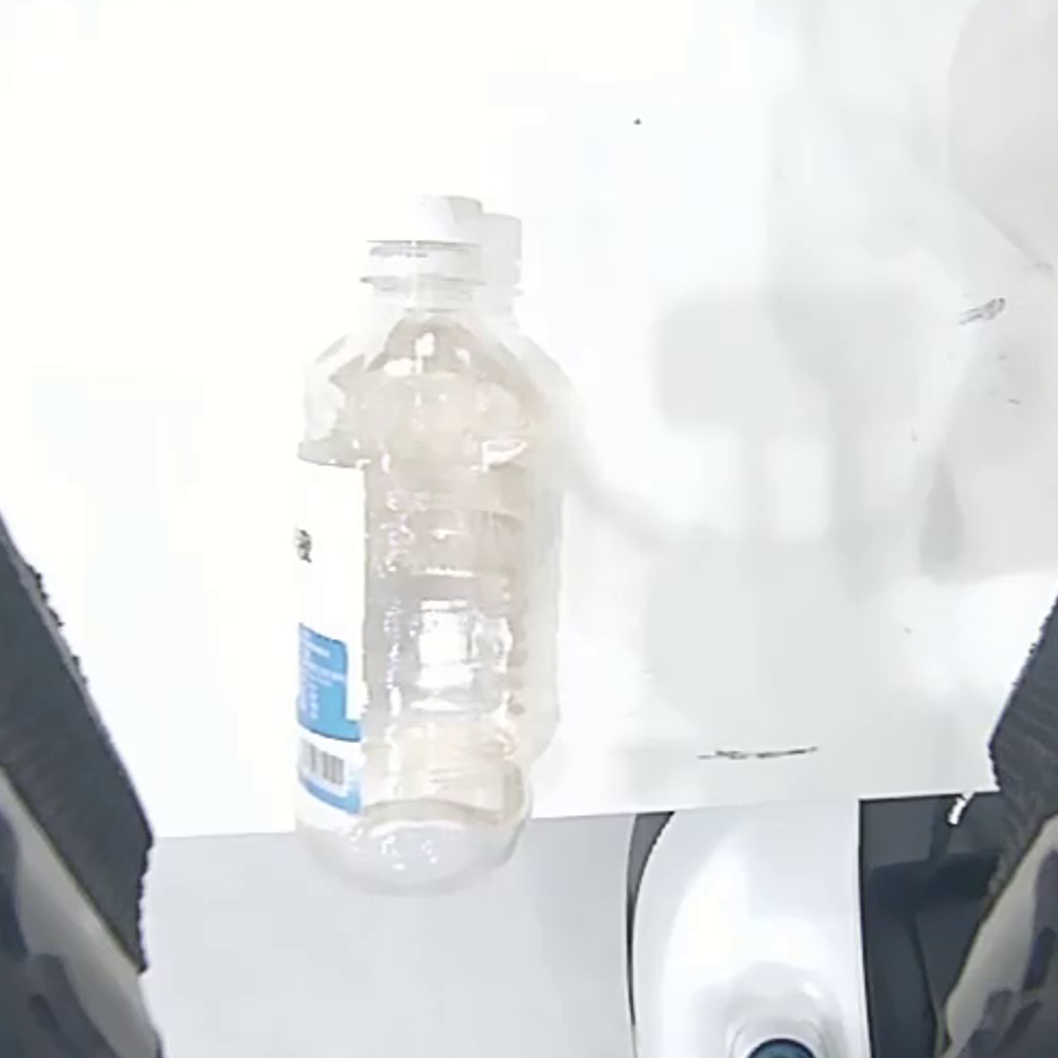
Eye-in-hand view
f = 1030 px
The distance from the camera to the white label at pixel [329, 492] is 26 centimeters.
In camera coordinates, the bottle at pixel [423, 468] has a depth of 27 centimeters.
